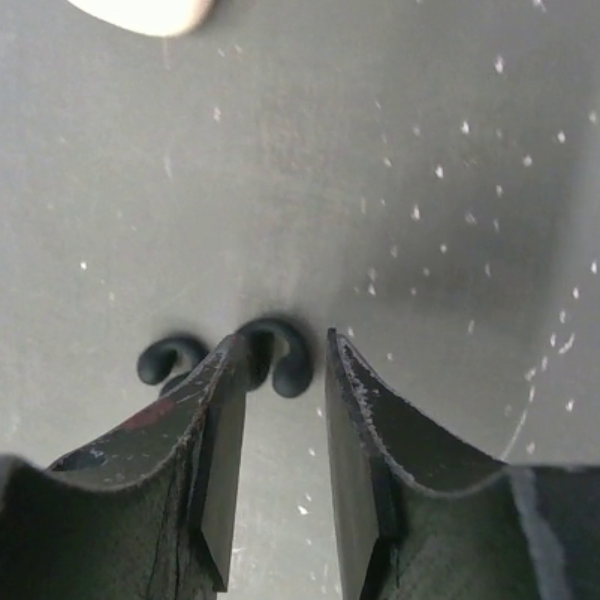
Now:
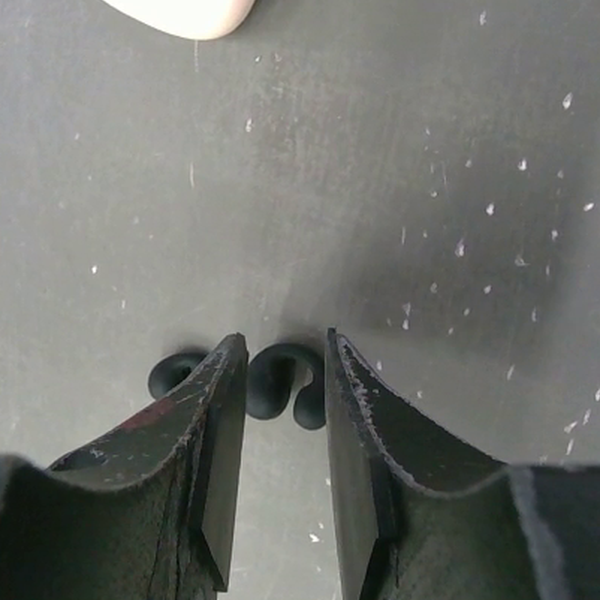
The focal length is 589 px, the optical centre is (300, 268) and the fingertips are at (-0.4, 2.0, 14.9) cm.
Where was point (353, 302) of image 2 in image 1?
[324, 274]
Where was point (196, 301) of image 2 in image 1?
[179, 287]
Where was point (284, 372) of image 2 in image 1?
[263, 345]
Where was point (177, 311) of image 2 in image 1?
[161, 299]
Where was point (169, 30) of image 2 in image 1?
[138, 30]
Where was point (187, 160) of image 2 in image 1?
[164, 153]
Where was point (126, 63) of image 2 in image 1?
[103, 66]
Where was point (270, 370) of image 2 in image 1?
[249, 344]
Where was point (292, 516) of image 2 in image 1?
[281, 491]
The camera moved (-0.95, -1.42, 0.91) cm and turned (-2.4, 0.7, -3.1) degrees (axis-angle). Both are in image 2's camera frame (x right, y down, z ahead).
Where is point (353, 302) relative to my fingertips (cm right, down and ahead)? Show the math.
Match in image 1: (324, 274)
Lens distortion: small
Corrected for the turn = (324, 274) rotated by (2.4, -0.7, 3.1) degrees = (317, 250)
Disparity in y = 250 - 302 = -52 px
Pixels from centre = 250 - 268 = -18 px
Depth = (focal length · move down - pixels from centre · move ahead) / disparity = (589 · (-1.42) - (-18) · 0.91) / (-52) = (-836.38 - (-16.38)) / (-52) = -820 / (-52) = 15.8 cm
Right of the camera = (x - centre x) · depth / focal length = (353 - 300) · 15.8 / 589 = 1.4 cm
Down from the camera = (y - centre y) · depth / focal length = (302 - 268) · 15.8 / 589 = 0.9 cm
From the fingertips = (right, down, depth) - fingertips = (1.4, 0.9, 15.8) - (-0.4, 2.0, 14.9) = (1.8, -1.1, 0.9) cm
Would closing now pinch that exact spot? maybe
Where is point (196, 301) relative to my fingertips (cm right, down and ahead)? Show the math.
Match in image 1: (179, 287)
Lens distortion: small
Corrected for the turn = (179, 287) rotated by (2.4, -0.7, 3.1) degrees = (171, 256)
Disparity in y = 256 - 301 = -45 px
Pixels from centre = 256 - 268 = -12 px
Depth = (focal length · move down - pixels from centre · move ahead) / disparity = (589 · (-1.42) - (-12) · 0.91) / (-45) = (-836.38 - (-10.92)) / (-45) = -825.46 / (-45) = 18.3 cm
Right of the camera = (x - centre x) · depth / focal length = (196 - 300) · 18.3 / 589 = -3.2 cm
Down from the camera = (y - centre y) · depth / focal length = (301 - 268) · 18.3 / 589 = 1.0 cm
From the fingertips = (right, down, depth) - fingertips = (-3.2, 1.0, 18.3) - (-0.4, 2.0, 14.9) = (-2.8, -1.0, 3.4) cm
Would closing now pinch that exact spot? no
